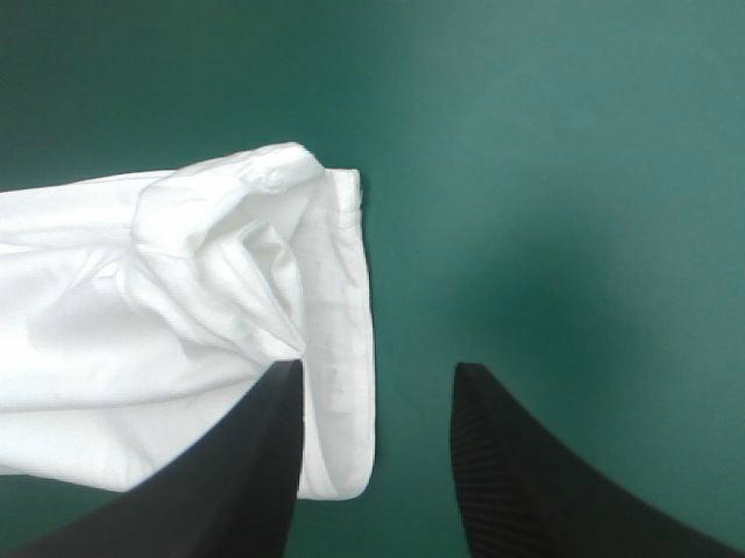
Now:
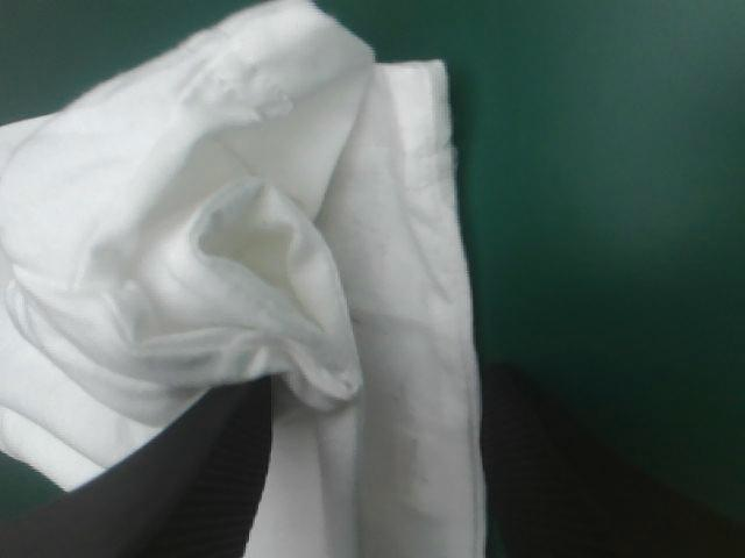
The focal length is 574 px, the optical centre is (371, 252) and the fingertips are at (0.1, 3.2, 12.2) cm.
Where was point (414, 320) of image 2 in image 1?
[336, 301]
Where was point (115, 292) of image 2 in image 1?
[194, 260]
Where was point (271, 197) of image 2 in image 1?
[271, 229]
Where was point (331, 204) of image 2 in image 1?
[294, 239]
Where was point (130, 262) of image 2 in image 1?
[198, 249]
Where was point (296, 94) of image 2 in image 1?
[288, 184]
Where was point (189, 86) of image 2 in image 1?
[242, 172]
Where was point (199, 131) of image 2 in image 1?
[245, 192]
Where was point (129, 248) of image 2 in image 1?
[200, 242]
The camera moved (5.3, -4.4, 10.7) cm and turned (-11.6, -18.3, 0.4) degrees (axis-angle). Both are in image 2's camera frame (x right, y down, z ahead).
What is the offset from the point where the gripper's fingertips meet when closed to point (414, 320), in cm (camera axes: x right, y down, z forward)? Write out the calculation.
In image 1: (336, 301)
Lens distortion: small
Without the rotation = (336, 301) rotated by (11.6, 18.3, -0.4) degrees = (524, 183)
Shift in y = 183 − 320 = -137 px
Pixels from centre = 183 − 252 = -69 px
Depth = (focal length × move down − pixels from centre × move ahead) / shift = (574 × (-4.4) − (-69) × 10.7) / (-137) = (-2525.6 − (-738.3)) / (-137) = -1787.3 / (-137) = 13.0 cm
Right of the camera = (x − centre x) × depth / focal length = (414 − 371) × 13.0 / 574 = 1.0 cm
Down from the camera = (y − centre y) × depth / focal length = (320 − 252) × 13.0 / 574 = 1.5 cm
From the fingertips = (right, down, depth) − fingertips = (1.0, 1.5, 13.0) − (0.1, 3.2, 12.2) = (0.9, -1.7, 0.8) cm
Between the fingers? maybe
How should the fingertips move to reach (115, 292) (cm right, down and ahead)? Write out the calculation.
In image 1: (194, 260)
Lens distortion: small
Without the rotation = (194, 260) rotated by (11.6, 18.3, -0.4) degrees = (382, 144)
Shift in x = 382 − 115 = 267 px
Pixels from centre = 382 − 371 = 11 px
Depth = (focal length × move right − pixels from centre × move ahead) / shift = (574 × 5.3 − 11 × 10.7) / 267 = (3042.2 − 117.7) / 267 = 2924.5 / 267 = 11.0 cm
Right of the camera = (x − centre x) × depth / focal length = (115 − 371) × 11.0 / 574 = -4.9 cm
Down from the camera = (y − centre y) × depth / focal length = (292 − 252) × 11.0 / 574 = 0.8 cm
From the fingertips = (right, down, depth) − fingertips = (-4.9, 0.8, 11.0) − (0.1, 3.2, 12.2) = (-5.0, -2.4, -1.2) cm
Between the fingers? no
